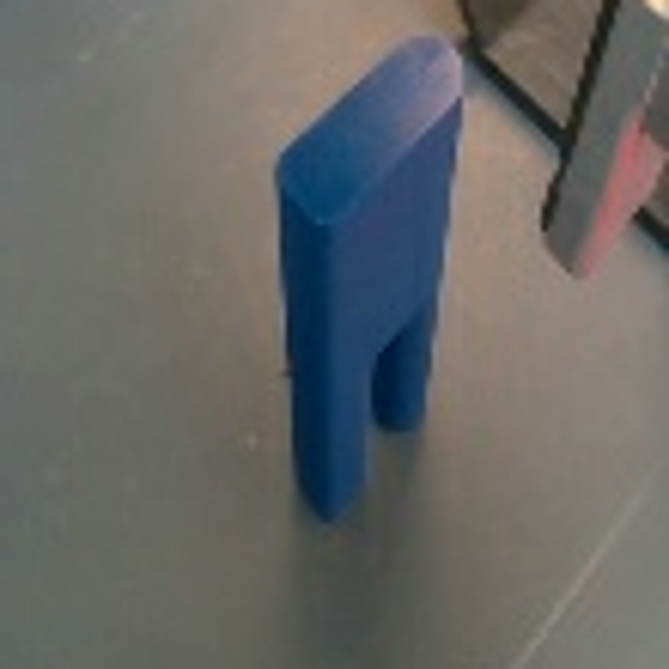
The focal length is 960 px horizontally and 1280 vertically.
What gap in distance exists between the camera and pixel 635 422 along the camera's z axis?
25.9 cm

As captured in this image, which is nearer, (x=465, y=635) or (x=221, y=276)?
(x=465, y=635)

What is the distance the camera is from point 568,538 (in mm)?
247

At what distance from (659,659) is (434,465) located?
63 mm

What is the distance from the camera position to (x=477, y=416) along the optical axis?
0.26 m

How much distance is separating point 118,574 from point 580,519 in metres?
0.12

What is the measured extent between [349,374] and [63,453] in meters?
0.09

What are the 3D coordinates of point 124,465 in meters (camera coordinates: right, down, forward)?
(-0.056, 0.026, 0.255)

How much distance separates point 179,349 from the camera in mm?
268

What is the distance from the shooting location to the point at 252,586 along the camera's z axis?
0.24 metres

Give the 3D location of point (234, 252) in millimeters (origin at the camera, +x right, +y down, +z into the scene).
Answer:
(-30, -18, 281)

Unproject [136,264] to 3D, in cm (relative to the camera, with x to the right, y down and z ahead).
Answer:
(-5.8, -1.6, 27.9)

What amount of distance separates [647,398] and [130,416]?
139 millimetres

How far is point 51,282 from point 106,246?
1.8cm

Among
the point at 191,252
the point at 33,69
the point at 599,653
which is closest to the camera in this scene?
the point at 599,653

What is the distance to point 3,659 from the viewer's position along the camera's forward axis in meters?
0.24

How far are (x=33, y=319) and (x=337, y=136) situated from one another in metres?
0.14

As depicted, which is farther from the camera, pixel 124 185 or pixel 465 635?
pixel 124 185

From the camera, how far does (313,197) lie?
0.541 feet

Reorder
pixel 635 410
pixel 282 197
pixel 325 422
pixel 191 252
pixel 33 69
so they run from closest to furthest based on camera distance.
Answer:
pixel 282 197 < pixel 325 422 < pixel 635 410 < pixel 191 252 < pixel 33 69

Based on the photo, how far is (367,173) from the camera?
16.7cm

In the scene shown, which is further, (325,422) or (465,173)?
(465,173)

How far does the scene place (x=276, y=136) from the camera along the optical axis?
0.30 metres
